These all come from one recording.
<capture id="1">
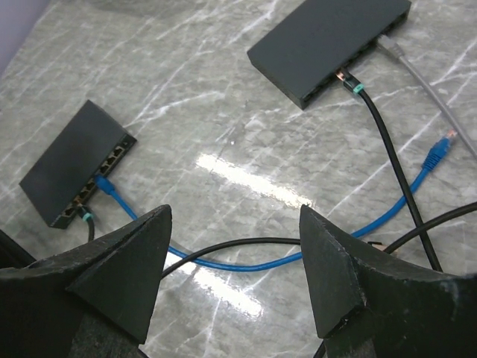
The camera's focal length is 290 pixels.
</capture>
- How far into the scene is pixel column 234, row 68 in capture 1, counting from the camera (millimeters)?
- 389 millimeters
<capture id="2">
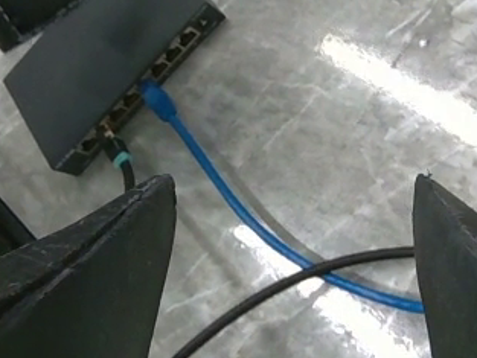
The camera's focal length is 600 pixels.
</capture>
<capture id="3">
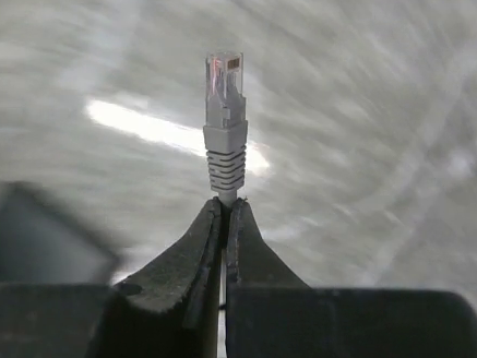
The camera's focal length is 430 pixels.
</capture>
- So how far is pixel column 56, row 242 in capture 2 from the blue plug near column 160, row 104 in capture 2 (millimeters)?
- 302 millimeters
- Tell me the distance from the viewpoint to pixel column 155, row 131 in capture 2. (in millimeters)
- 422 millimeters
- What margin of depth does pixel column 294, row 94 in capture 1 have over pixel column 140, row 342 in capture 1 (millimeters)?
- 214 millimeters
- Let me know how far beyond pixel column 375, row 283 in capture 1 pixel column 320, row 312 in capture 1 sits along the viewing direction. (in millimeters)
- 45 millimeters
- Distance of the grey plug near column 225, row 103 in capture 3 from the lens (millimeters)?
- 124 millimeters
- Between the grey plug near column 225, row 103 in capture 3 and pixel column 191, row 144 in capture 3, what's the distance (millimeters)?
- 184 millimeters
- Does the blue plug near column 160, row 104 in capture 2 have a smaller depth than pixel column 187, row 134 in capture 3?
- no
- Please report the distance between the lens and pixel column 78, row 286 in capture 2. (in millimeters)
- 96 millimeters
